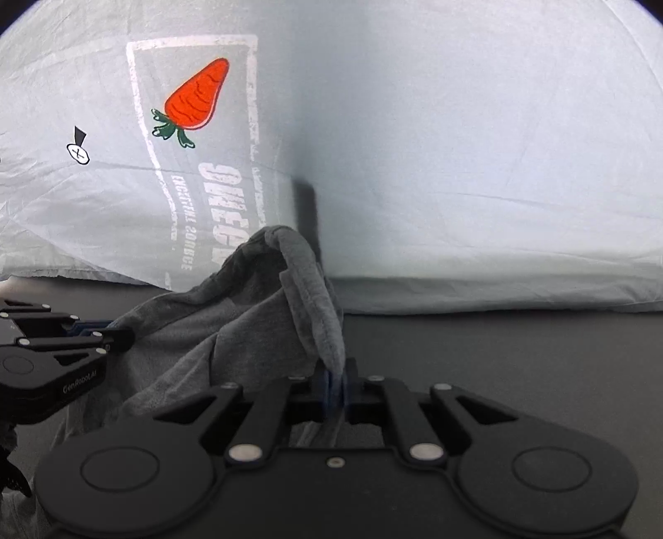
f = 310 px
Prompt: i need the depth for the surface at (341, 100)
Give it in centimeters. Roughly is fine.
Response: 13 centimeters, roughly.

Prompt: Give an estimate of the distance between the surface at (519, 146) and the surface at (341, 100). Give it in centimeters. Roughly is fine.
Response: 10 centimeters

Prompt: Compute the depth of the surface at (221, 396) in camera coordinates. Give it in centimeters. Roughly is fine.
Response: Somewhere near 8 centimeters.

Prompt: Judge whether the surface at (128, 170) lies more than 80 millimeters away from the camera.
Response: yep

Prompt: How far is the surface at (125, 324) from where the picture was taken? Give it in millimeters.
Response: The camera is 188 millimeters from the surface at (125, 324).

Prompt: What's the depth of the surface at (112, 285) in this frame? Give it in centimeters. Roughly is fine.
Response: 27 centimeters, roughly.

